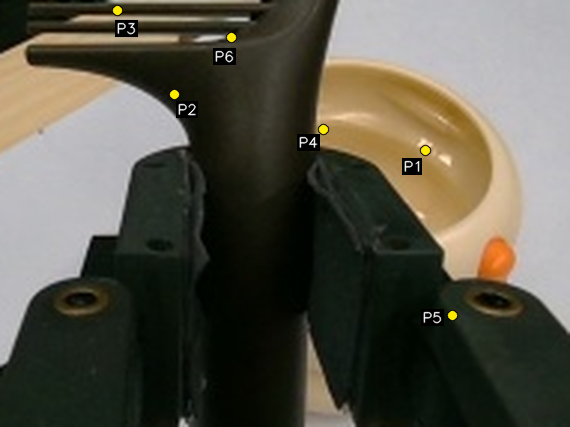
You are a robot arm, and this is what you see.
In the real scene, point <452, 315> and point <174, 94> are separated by 51 mm, point to point.
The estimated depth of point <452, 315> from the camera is 73 mm.
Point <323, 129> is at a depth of 250 mm.
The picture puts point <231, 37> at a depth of 96 mm.
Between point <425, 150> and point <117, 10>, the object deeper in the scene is point <425, 150>.
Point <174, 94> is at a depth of 96 mm.
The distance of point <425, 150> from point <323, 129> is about 38 mm.
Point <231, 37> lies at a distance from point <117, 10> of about 18 mm.
